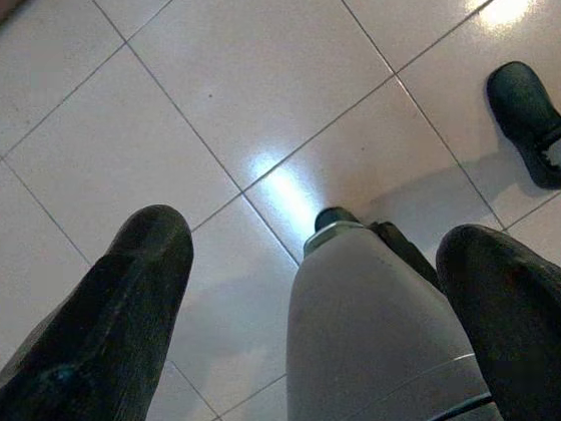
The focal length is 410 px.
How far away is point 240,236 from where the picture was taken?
0.664 meters

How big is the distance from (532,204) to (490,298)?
0.619 m

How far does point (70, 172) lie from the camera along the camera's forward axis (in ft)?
2.185

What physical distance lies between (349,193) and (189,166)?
9.97 inches

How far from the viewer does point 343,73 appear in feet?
1.944

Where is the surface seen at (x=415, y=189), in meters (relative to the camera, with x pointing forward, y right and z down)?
(0.616, 0.206, -0.031)

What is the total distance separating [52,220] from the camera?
687mm

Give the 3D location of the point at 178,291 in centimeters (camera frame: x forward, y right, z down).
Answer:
(9.6, -2.4, 1.9)

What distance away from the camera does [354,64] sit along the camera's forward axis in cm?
58.8

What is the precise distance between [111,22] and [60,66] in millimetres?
108

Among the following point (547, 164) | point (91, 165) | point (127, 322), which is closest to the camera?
point (127, 322)

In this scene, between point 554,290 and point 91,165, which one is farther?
point 91,165

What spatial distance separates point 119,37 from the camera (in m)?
0.617

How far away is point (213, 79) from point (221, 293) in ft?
1.132

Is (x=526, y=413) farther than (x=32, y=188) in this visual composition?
No

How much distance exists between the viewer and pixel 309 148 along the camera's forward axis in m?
0.622

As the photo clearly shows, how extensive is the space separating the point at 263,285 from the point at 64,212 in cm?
35.5

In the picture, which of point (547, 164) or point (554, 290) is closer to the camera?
point (554, 290)

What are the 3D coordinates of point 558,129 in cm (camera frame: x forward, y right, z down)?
(53.2, 37.3, -10.8)

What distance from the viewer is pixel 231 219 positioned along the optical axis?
659 millimetres

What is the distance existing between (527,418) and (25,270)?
81.0 centimetres

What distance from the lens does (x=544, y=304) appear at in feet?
0.216

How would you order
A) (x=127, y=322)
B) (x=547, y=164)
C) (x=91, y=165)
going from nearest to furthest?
(x=127, y=322) → (x=547, y=164) → (x=91, y=165)
